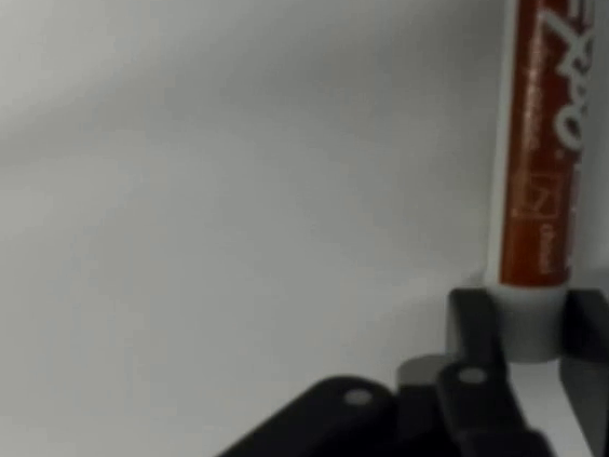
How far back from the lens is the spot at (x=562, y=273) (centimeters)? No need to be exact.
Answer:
I'd say 16 centimeters.
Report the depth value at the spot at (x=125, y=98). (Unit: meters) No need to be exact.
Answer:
Its depth is about 0.17 meters.
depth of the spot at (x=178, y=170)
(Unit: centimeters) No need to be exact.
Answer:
Looks like 17 centimeters.
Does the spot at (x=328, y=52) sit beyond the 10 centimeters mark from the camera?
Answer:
yes
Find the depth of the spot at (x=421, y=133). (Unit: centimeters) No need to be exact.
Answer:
17 centimeters, roughly.
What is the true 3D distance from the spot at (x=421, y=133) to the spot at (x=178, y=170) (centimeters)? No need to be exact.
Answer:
They're about 5 centimeters apart.
